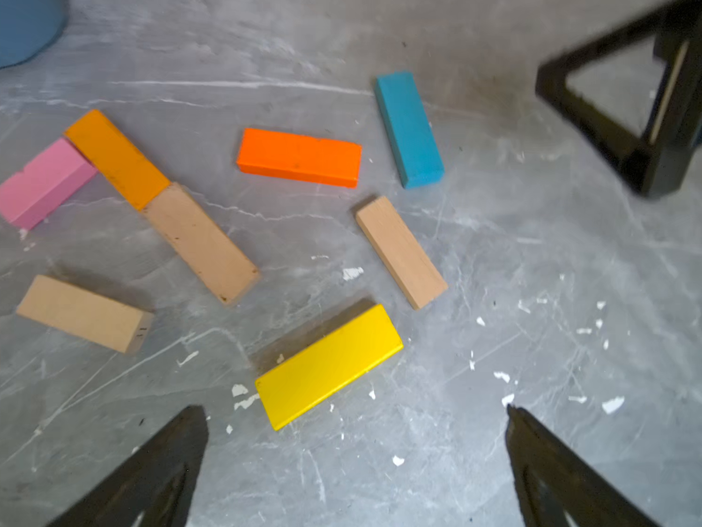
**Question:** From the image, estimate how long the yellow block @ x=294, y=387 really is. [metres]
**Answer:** 0.090 m.

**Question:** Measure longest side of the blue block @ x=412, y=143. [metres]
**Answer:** 0.090 m.

